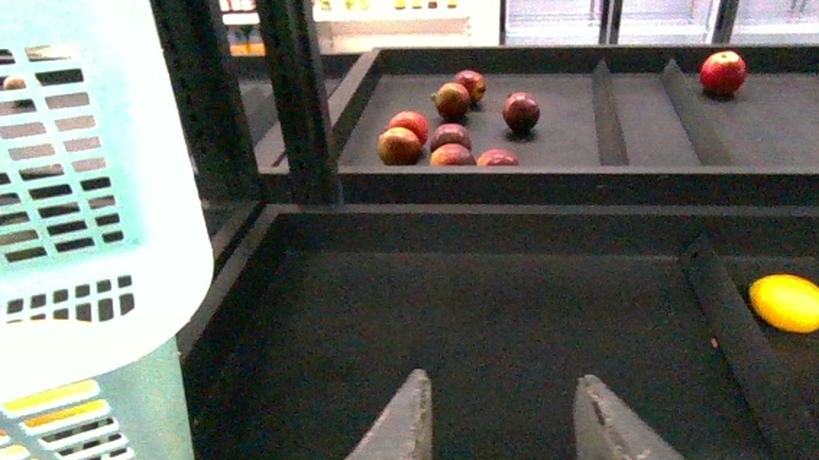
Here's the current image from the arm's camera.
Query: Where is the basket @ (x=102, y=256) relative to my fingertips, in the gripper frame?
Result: 26.3 cm to the left, 13.2 cm down, 28.2 cm forward.
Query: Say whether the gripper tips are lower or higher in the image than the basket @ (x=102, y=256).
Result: Lower.
